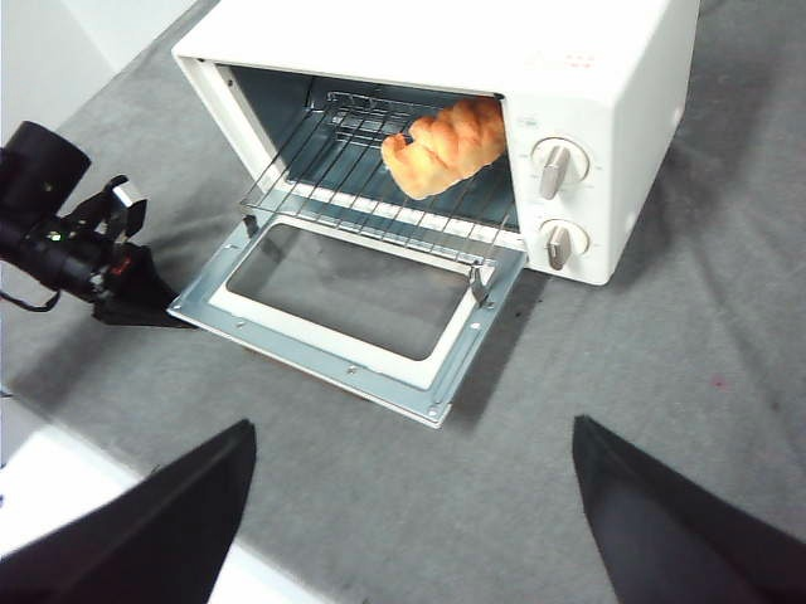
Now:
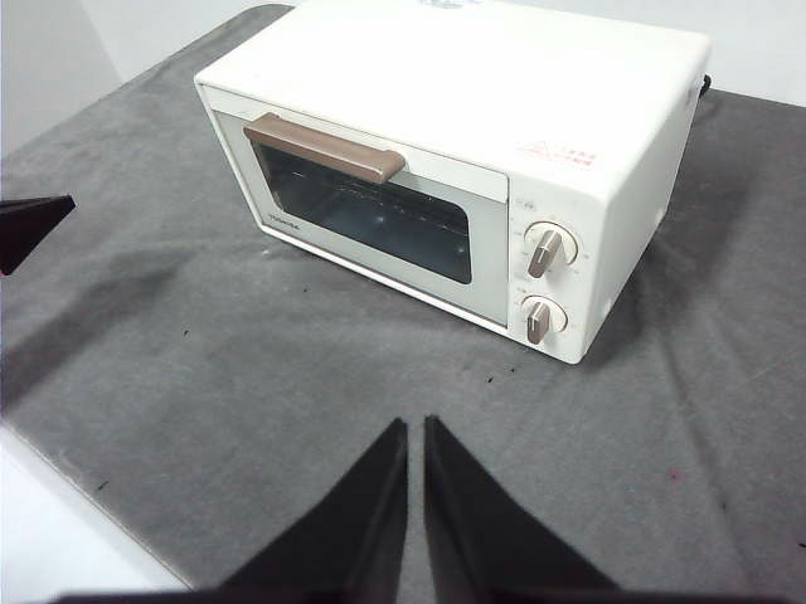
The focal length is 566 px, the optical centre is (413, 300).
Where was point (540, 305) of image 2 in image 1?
[559, 228]
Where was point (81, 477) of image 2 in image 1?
[134, 463]
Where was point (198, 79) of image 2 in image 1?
[176, 53]
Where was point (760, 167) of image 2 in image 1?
[779, 50]
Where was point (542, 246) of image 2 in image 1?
[550, 164]
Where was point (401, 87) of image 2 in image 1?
[380, 21]
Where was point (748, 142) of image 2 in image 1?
[764, 25]
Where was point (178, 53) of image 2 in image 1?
[161, 34]
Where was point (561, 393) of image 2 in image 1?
[592, 316]
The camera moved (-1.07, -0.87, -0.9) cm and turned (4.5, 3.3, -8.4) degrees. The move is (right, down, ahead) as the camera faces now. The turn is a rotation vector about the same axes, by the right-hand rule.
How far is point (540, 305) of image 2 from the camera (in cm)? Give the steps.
Match in image 1: (559, 228)
Lens distortion: small
Without the rotation = (559, 228) rotated by (-4.5, -3.3, 8.4) degrees = (530, 293)
Parallax in y = 293 - 305 = -12 px
Pixels from centre = 293 - 300 = -7 px
Depth = (focal length * move down - pixels from centre * move ahead) / parallax = (566 * (-0.87) - (-7) * (-0.9)) / (-12) = (-492.42 - 6.3) / (-12) = -498.72 / (-12) = 41.6 cm
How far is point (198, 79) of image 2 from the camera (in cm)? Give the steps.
Match in image 1: (176, 53)
Lens distortion: small
Without the rotation = (176, 53) rotated by (-4.5, -3.3, 8.4) degrees = (181, 65)
Parallax in x = 181 - 198 = -17 px
Pixels from centre = 181 - 413 = -232 px
Depth = (focal length * move right - pixels from centre * move ahead) / parallax = (566 * (-1.07) - (-232) * (-0.9)) / (-17) = (-605.62 - 208.8) / (-17) = -814.42 / (-17) = 47.9 cm
